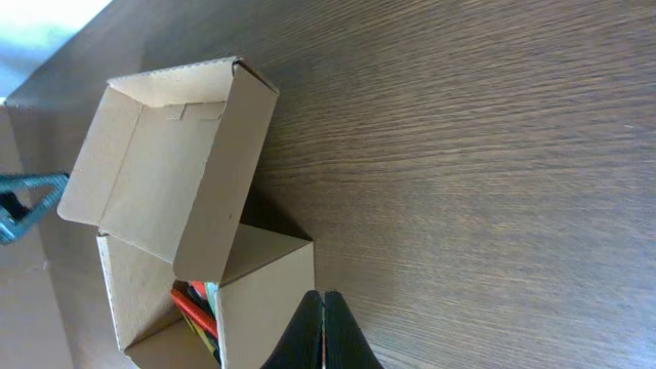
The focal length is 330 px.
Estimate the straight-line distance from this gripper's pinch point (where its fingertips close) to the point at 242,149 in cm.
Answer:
14.7

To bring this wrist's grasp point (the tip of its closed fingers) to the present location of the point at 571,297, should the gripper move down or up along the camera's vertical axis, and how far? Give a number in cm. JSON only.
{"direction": "down", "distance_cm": 2.9}

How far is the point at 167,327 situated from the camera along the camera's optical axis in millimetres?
375

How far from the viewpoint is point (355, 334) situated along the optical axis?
0.067m

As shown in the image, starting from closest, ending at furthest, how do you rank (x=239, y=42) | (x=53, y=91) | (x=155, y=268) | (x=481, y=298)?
(x=481, y=298) < (x=239, y=42) < (x=155, y=268) < (x=53, y=91)

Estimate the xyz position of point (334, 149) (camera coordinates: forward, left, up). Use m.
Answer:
(0.261, -0.008, 0.027)

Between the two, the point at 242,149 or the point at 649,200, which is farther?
the point at 242,149

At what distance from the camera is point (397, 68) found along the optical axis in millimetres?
220

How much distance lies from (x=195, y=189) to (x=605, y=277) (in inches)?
10.60

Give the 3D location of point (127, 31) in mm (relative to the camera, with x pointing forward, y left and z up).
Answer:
(419, 251, 193)

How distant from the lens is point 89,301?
711 millimetres

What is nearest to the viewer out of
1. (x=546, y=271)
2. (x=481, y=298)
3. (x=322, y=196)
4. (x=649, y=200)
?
(x=649, y=200)

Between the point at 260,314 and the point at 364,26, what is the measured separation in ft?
0.716

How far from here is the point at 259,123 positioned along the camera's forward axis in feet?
0.749

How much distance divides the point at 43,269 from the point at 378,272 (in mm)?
1008

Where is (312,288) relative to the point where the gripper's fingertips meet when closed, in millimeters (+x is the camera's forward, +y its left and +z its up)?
(203, 11, -59)

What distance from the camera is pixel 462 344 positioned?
227mm

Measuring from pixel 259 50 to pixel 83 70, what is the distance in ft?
1.317

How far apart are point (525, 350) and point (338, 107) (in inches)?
7.97

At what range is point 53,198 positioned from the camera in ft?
1.220

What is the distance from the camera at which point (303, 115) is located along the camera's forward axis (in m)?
0.274

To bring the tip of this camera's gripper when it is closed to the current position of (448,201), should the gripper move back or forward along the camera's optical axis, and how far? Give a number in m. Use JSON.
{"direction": "forward", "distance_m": 0.121}

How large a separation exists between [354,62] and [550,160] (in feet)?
0.457

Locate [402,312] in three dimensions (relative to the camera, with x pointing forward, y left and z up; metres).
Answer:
(0.250, -0.058, -0.097)

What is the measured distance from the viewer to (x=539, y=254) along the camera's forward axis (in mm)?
189

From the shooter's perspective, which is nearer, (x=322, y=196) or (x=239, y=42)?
(x=322, y=196)

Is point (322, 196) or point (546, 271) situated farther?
point (322, 196)
